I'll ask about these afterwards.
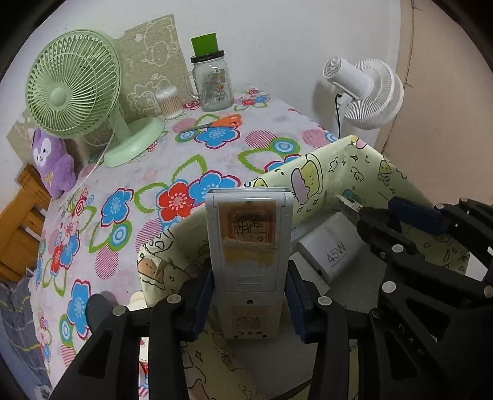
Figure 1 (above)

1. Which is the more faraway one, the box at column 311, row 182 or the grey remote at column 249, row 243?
The box.
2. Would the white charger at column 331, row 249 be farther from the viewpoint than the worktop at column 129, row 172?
No.
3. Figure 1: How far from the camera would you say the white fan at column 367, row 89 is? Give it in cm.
42.1 centimetres.
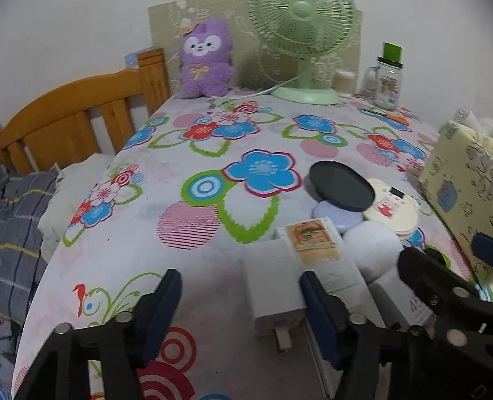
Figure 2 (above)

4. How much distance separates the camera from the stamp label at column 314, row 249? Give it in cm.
14.1 centimetres.
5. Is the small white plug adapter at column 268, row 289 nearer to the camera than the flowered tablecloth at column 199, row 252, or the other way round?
The small white plug adapter.
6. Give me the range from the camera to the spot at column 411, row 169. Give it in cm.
25.7 centimetres.
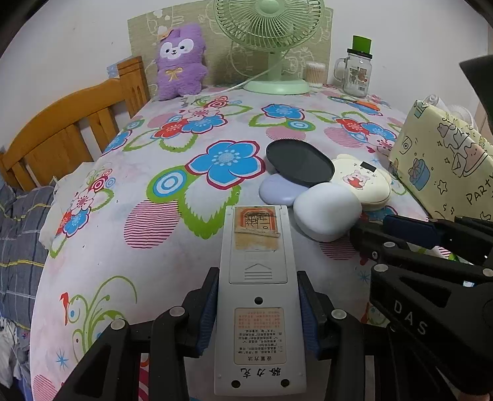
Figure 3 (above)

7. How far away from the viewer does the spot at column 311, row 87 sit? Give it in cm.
49.2 centimetres.
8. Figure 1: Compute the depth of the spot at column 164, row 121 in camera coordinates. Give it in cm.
39.7 centimetres.
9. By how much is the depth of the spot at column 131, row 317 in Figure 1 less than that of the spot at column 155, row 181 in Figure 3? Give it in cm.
13.9 centimetres.
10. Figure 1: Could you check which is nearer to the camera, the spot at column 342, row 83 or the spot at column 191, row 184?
The spot at column 191, row 184.
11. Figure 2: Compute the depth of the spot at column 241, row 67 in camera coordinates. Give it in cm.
54.7 centimetres.
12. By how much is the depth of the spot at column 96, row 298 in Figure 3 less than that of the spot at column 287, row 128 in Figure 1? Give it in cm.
20.0 centimetres.
